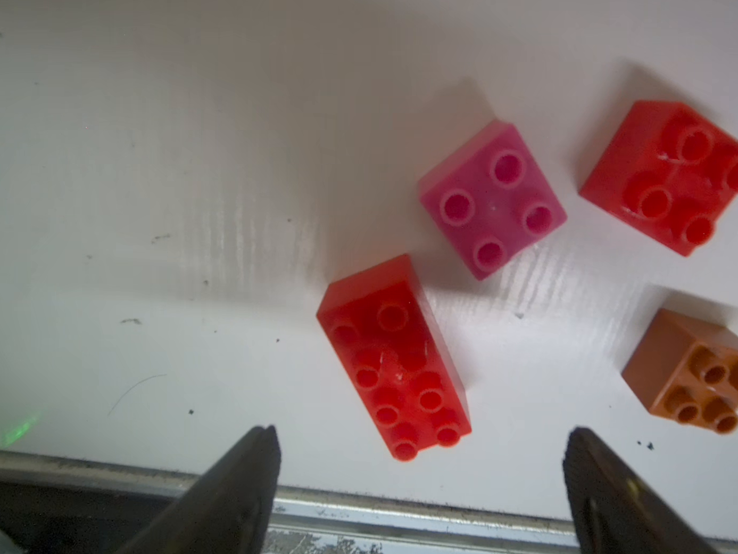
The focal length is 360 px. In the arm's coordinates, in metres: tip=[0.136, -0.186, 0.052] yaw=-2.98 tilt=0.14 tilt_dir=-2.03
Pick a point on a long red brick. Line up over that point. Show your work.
Long red brick: pixel (392, 357)
Spot straight below the gripper: (415, 380)
Gap right in the picture ≈ -0.008 m
Gap up in the picture ≈ 0.007 m
Picture right, in the arm's axes = (cos(yaw), sin(yaw)) = (cos(-2.98), sin(-2.98)) = (-0.987, -0.161)
Picture up, in the arm's axes = (-sin(yaw), cos(yaw)) = (0.161, -0.987)
Move = gap right · picture right + gap up · picture up = -0.008 · (-0.987, -0.161) + 0.007 · (0.161, -0.987) = (0.009, -0.006) m
New position = tip + move = (0.136, -0.186) + (0.009, -0.006) = (0.145, -0.192) m
Length of the move = √(0.009² + (-0.006)²) = 0.011 m
Lined up to begin with (within 0.02 m)? 0.011 < 0.02, so yes
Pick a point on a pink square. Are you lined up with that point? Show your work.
Pink square: pixel (492, 200)
Spot straight below the gripper: (415, 380)
Gap right in the picture ≈ 0.022 m
Gap up in the picture ≈ 0.056 m
Picture right, in the arm's axes = (cos(yaw), sin(yaw)) = (cos(-2.98), sin(-2.98)) = (-0.987, -0.161)
Picture up, in the arm's axes = (-sin(yaw), cos(yaw)) = (0.161, -0.987)
Move = gap right · picture right + gap up · picture up = 0.022 · (-0.987, -0.161) + 0.056 · (0.161, -0.987) = (-0.013, -0.059) m
New position = tip + move = (0.136, -0.186) + (-0.013, -0.059) = (0.123, -0.245) m
Length of the move = √((-0.013)² + (-0.059)²) = 0.060 m
Lined up (within 0.02 m)? 0.060 ≥ 0.02, so no
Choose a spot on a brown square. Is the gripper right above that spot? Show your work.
Brown square: pixel (696, 368)
Spot straight below the gripper: (415, 380)
Gap right in the picture ≈ 0.095 m
Gap up in the picture ≈ 0.001 m
Picture right, in the arm's axes = (cos(yaw), sin(yaw)) = (cos(-2.98), sin(-2.98)) = (-0.987, -0.161)
Picture up, in the arm's axes = (-sin(yaw), cos(yaw)) = (0.161, -0.987)
Move = gap right · picture right + gap up · picture up = 0.095 · (-0.987, -0.161) + 0.001 · (0.161, -0.987) = (-0.094, -0.016) m
New position = tip + move = (0.136, -0.186) + (-0.094, -0.016) = (0.042, -0.202) m
Length of the move = √((-0.094)² + (-0.016)²) = 0.095 m
Lined up (within 0.02 m)? 0.095 ≥ 0.02, so no
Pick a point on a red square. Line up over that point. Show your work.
Red square: pixel (669, 174)
Spot straight below the gripper: (415, 380)
Gap right in the picture ≈ 0.070 m
Gap up in the picture ≈ 0.063 m
Picture right, in the arm's axes = (cos(yaw), sin(yaw)) = (cos(-2.98), sin(-2.98)) = (-0.987, -0.161)
Picture up, in the arm's axes = (-sin(yaw), cos(yaw)) = (0.161, -0.987)
Move = gap right · picture right + gap up · picture up = 0.070 · (-0.987, -0.161) + 0.063 · (0.161, -0.987) = (-0.059, -0.073) m
New position = tip + move = (0.136, -0.186) + (-0.059, -0.073) = (0.077, -0.259) m
Length of the move = √((-0.059)² + (-0.073)²) = 0.094 m
Lined up to begin with (within 0.02 m)? 0.094 ≥ 0.02, so no
